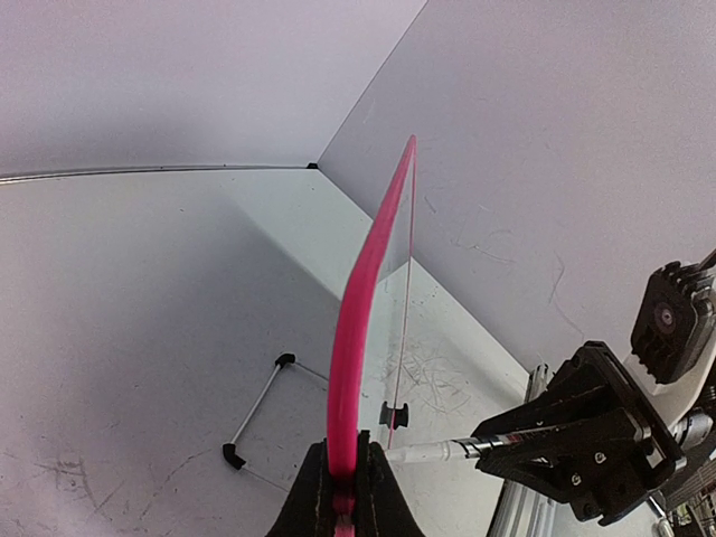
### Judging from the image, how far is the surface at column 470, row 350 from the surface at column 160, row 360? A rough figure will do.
55cm

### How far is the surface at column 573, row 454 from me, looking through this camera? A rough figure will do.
15cm

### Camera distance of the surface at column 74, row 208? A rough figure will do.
40cm

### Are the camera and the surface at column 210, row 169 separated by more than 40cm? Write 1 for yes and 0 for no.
1

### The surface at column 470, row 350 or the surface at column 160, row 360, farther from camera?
The surface at column 470, row 350

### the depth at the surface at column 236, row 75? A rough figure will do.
58cm

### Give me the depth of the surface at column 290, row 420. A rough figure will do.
37cm

